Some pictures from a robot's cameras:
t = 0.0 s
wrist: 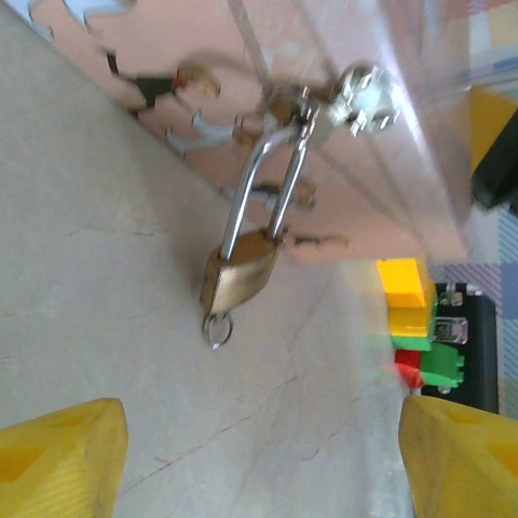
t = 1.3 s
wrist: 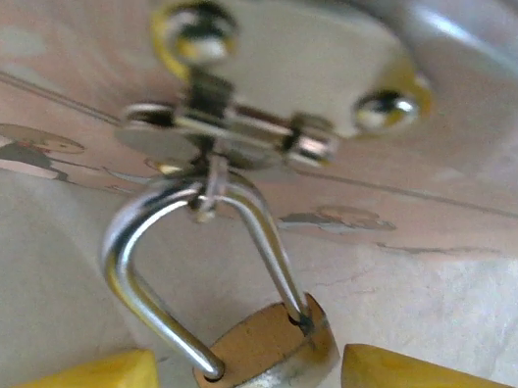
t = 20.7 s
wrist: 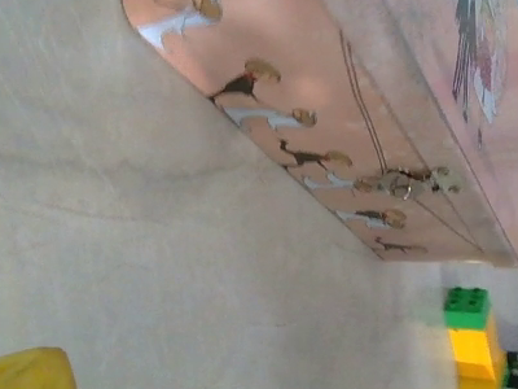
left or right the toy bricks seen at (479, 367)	right
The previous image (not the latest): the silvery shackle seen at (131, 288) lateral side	left
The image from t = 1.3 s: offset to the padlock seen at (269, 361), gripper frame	5 mm right / 11 mm up / 9 mm back
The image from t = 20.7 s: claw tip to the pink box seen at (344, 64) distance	102 mm
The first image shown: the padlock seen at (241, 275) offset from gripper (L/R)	6 mm left
